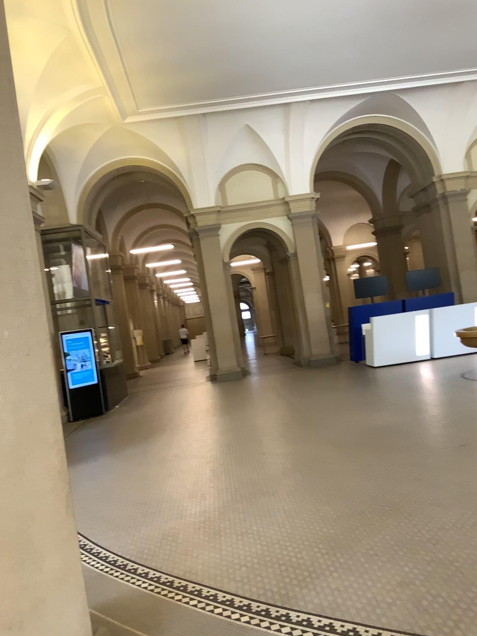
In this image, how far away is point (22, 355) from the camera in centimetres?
203

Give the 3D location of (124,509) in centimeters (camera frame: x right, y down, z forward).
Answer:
(-100, 168, 461)

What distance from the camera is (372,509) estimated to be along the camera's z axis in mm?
3836

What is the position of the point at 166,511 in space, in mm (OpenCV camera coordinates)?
(-605, 1621, 4395)

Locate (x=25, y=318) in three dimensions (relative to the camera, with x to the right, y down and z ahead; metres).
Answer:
(-0.83, 0.01, 2.06)

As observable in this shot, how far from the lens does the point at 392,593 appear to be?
2.73m

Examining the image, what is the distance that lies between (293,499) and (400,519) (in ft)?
3.05

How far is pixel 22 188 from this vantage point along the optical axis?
214 centimetres

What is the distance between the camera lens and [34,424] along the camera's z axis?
80.7 inches

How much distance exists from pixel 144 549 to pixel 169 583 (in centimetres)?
60

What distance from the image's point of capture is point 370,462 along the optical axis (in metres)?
4.83

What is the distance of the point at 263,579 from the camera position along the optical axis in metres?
3.08

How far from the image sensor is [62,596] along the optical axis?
2.06 metres

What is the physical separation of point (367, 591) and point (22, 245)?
2.41m

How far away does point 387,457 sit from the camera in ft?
16.1
